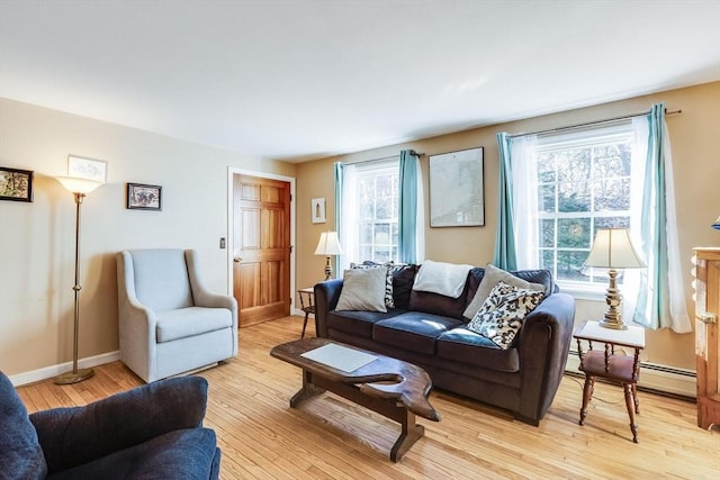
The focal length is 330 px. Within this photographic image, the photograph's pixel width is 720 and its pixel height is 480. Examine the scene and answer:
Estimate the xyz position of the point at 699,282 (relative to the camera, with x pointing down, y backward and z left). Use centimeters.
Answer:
(27, -207, -214)

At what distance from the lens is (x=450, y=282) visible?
9.72 feet

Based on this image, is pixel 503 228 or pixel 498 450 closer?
pixel 498 450

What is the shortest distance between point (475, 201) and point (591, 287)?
122cm

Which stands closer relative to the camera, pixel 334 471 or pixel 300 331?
pixel 334 471

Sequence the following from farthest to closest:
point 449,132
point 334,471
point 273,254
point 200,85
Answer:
point 273,254 → point 449,132 → point 200,85 → point 334,471

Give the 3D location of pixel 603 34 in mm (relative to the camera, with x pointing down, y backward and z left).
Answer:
(-1123, -1787, -1328)

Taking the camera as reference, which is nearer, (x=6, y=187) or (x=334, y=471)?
(x=334, y=471)

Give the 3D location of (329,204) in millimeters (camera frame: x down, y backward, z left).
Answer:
(-489, -4453, 420)

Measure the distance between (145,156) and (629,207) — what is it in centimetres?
441

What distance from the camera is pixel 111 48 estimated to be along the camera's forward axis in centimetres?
189

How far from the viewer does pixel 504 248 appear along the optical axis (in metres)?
2.97

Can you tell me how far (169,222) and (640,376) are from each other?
14.7ft

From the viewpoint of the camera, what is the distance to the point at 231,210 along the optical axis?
4023 millimetres

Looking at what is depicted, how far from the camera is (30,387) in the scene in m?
2.59

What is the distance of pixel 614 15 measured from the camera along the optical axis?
5.37 feet

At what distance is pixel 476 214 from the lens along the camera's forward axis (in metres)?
3.25

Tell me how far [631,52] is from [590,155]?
0.98 m

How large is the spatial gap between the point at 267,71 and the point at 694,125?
9.96ft

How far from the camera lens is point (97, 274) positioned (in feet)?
9.90

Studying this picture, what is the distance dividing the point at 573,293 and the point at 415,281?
1342 mm

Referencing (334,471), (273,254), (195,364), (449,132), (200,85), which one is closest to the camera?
(334,471)

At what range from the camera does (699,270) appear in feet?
6.77
